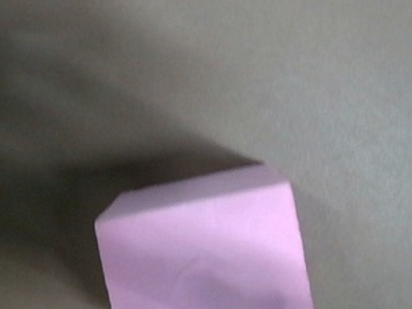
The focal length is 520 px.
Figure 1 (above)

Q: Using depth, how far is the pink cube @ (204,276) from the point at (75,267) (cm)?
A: 7.9
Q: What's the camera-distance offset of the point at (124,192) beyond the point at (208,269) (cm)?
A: 5.2
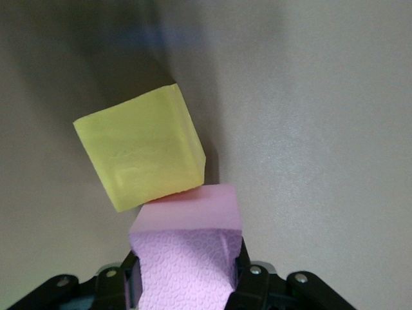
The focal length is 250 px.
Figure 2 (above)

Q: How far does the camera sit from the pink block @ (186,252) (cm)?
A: 12.4
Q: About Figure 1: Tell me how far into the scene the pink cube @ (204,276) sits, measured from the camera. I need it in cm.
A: 16.5
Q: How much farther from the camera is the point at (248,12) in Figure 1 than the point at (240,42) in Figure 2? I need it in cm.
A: 2.9
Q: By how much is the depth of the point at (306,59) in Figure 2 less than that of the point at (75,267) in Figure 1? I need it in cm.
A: 3.6
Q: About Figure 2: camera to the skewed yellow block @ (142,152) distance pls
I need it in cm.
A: 14.2
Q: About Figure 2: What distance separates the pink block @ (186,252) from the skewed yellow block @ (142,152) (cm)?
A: 6.0
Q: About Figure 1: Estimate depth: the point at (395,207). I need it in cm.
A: 21.8
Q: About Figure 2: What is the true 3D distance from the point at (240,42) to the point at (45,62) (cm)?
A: 14.8
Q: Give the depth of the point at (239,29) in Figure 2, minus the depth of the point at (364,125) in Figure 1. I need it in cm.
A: -3.6
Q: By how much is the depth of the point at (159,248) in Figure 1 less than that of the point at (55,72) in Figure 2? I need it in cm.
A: 2.5
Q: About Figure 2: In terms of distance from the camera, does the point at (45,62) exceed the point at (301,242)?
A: No.
